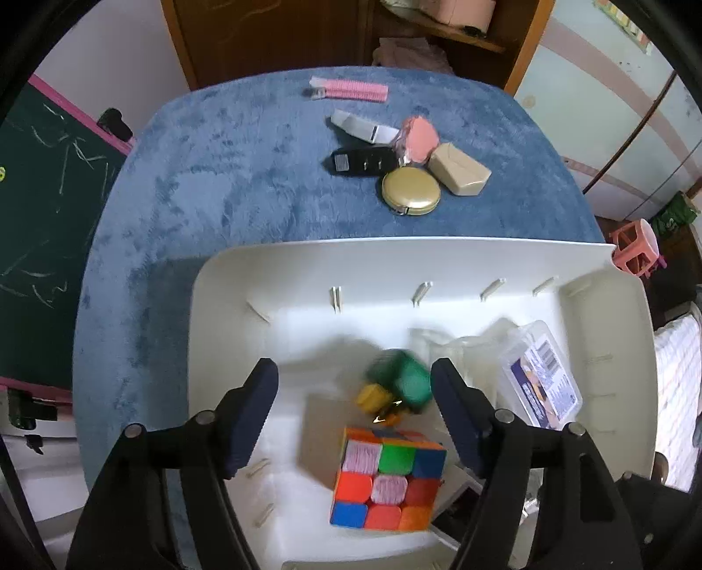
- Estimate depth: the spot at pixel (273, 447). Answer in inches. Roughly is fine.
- approximately 6 in
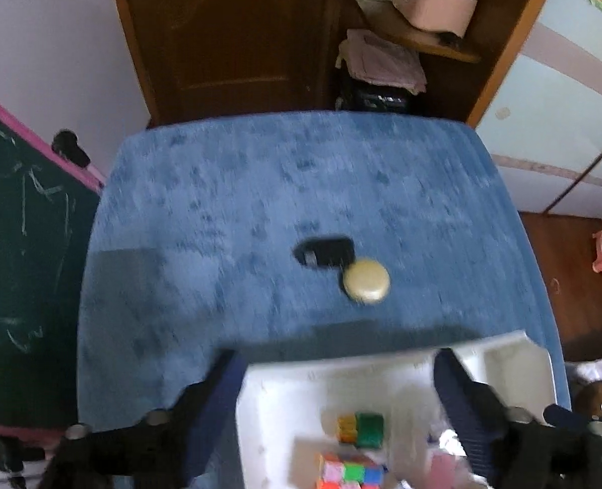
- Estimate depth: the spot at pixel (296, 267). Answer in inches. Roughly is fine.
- approximately 14 in
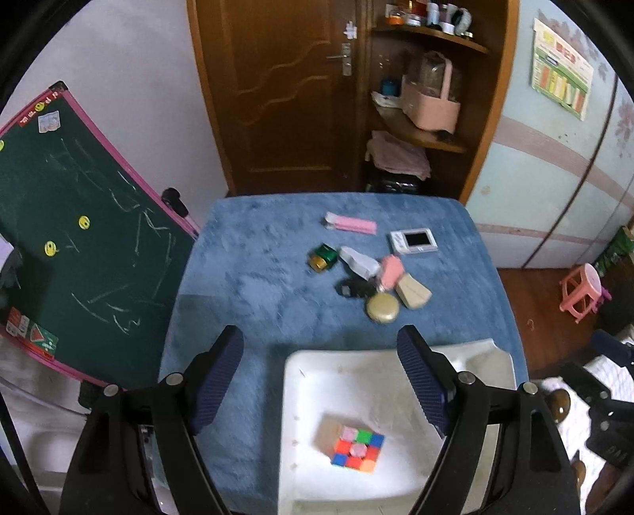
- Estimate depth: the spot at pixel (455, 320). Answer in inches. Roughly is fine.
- approximately 15 in
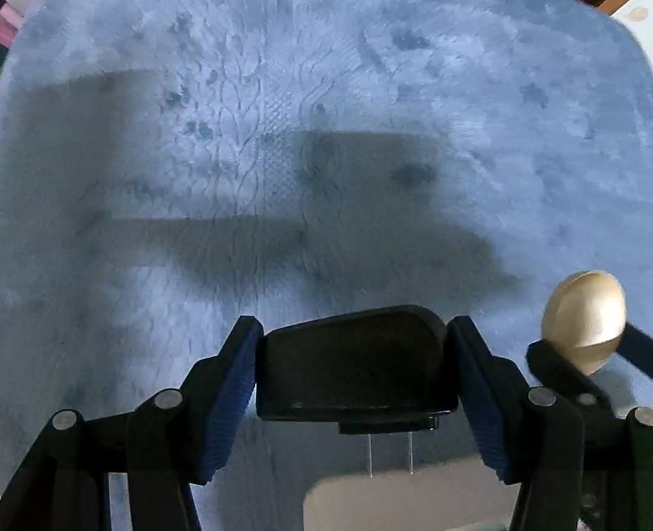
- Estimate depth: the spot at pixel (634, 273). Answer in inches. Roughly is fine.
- approximately 10 in
